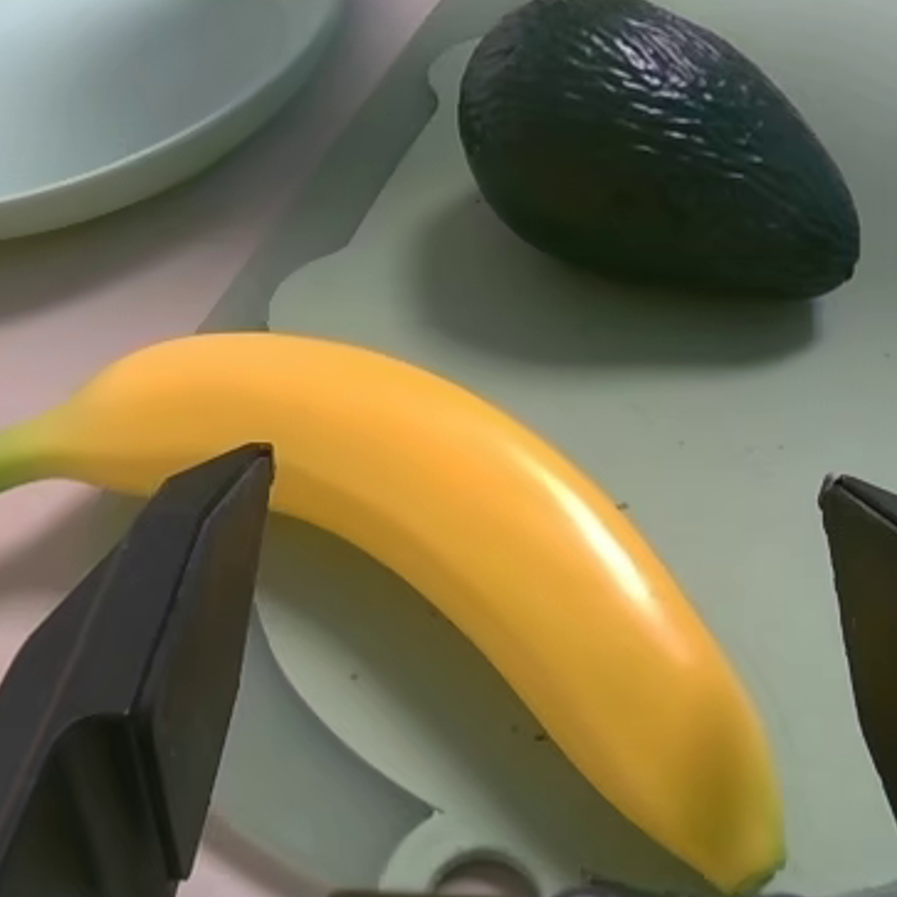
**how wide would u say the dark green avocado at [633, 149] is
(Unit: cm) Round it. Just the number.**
6

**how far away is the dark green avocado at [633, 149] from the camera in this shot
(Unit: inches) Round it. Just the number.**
8

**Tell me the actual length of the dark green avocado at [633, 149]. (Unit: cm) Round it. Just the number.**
9

